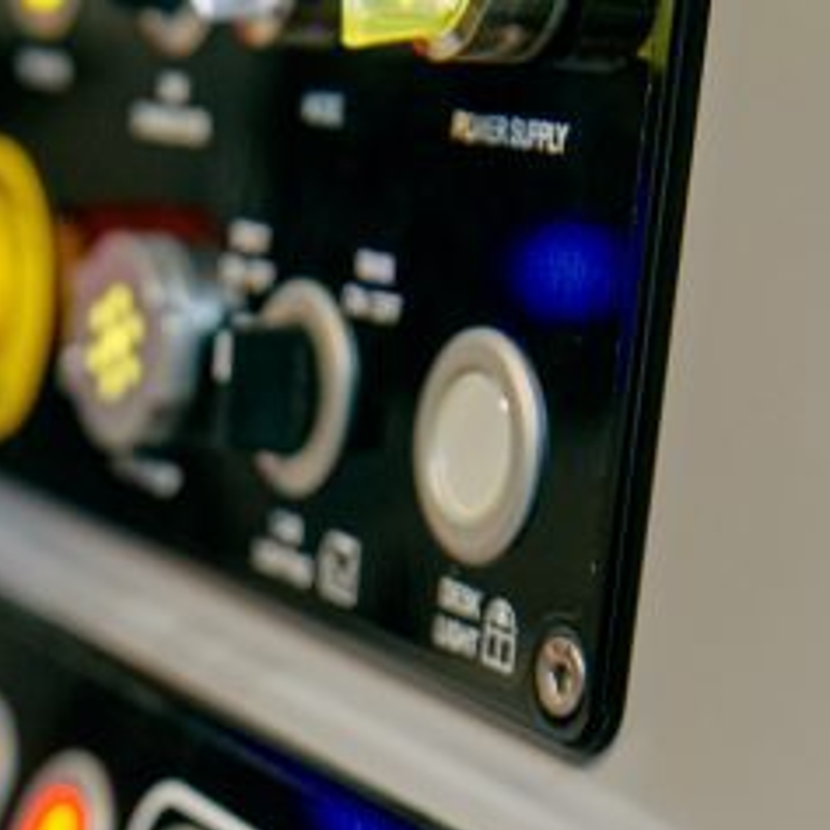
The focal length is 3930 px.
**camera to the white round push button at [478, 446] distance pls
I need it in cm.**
~58.1 cm

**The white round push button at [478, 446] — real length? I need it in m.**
~0.035 m

